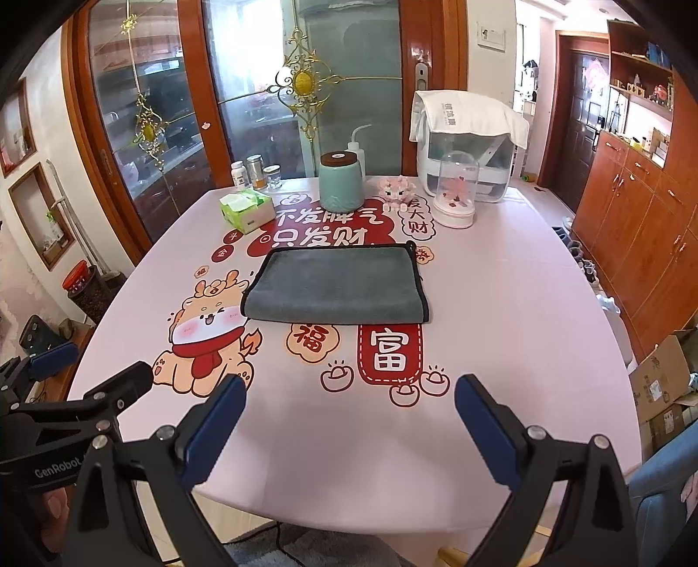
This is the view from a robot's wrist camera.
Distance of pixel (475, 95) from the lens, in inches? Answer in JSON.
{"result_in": 18.7}
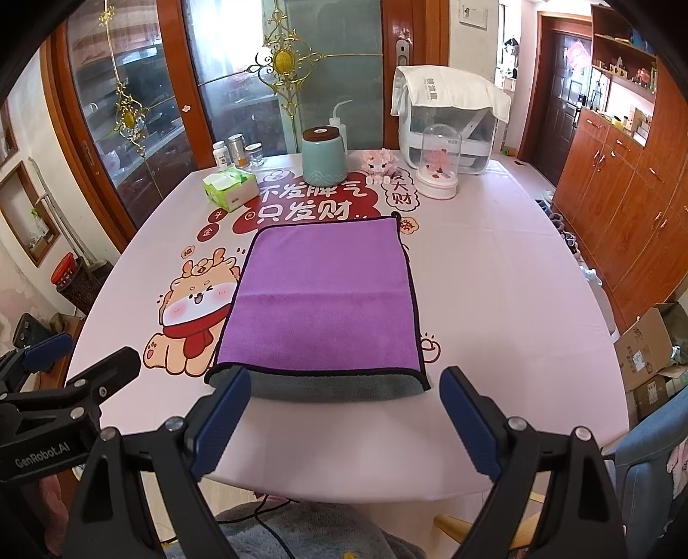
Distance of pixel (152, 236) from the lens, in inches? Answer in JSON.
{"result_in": 22.4}
